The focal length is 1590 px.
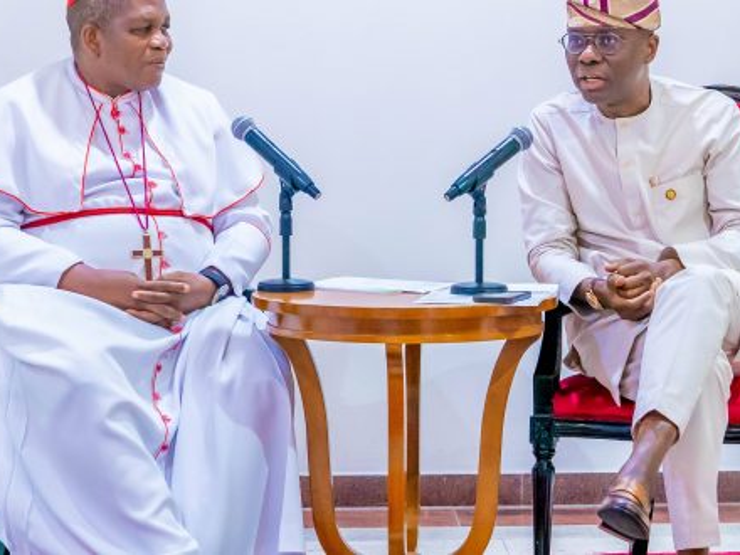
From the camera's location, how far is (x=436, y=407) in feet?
17.9

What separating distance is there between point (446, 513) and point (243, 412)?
61.5 inches

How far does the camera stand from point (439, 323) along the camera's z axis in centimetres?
366

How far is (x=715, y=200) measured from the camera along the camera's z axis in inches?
175

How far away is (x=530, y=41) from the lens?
527 centimetres

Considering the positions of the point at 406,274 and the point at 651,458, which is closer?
the point at 651,458

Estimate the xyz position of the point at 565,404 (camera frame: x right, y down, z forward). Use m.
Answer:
(0.51, 0.33, 4.17)

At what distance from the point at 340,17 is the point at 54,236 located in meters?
1.47

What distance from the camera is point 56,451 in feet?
12.7

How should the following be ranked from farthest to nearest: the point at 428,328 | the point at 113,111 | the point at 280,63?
1. the point at 280,63
2. the point at 113,111
3. the point at 428,328

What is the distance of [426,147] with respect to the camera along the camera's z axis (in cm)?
531

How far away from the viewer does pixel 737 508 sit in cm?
540

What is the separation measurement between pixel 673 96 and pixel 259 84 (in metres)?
1.43

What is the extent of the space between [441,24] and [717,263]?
1458 millimetres

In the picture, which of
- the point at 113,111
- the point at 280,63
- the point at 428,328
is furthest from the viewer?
the point at 280,63

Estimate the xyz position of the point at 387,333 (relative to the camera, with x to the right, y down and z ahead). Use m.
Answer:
(0.04, 0.13, 3.65)

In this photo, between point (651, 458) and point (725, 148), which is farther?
point (725, 148)

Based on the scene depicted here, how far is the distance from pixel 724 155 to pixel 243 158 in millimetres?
1348

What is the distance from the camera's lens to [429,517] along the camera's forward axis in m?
5.34

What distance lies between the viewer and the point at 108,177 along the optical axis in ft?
14.0

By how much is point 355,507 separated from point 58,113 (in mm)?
1830

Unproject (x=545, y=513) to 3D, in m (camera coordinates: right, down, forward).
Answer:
(0.46, 0.62, 4.19)

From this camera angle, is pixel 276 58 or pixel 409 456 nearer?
pixel 409 456
